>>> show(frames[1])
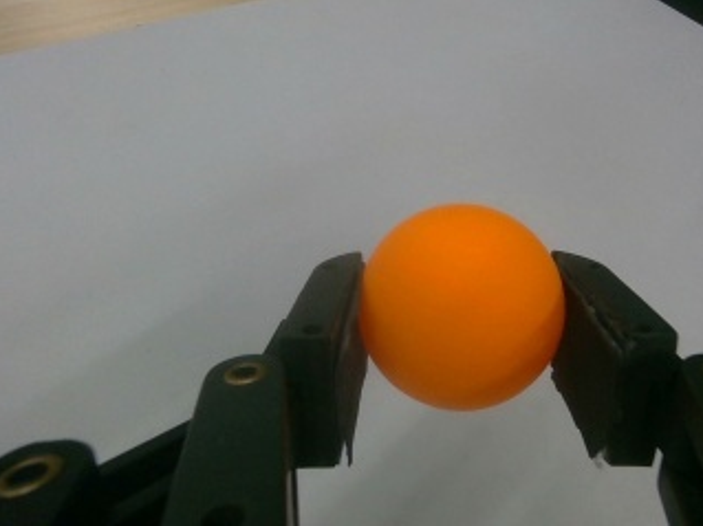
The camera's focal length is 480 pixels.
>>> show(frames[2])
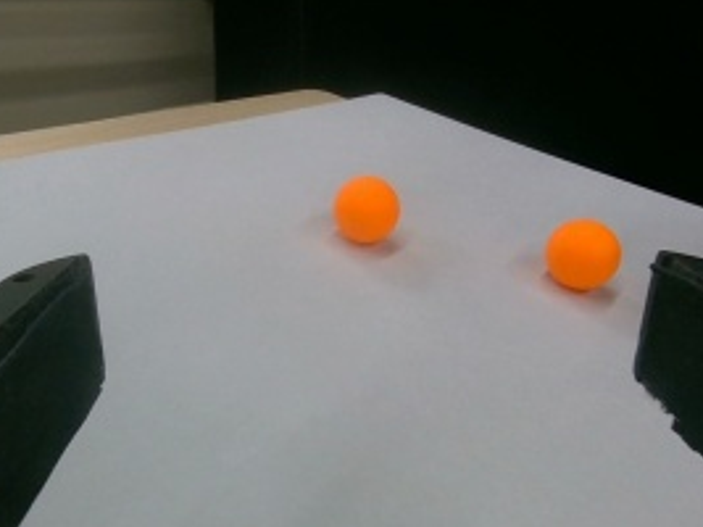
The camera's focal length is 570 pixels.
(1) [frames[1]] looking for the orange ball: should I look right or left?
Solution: right
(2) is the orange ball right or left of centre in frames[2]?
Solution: right
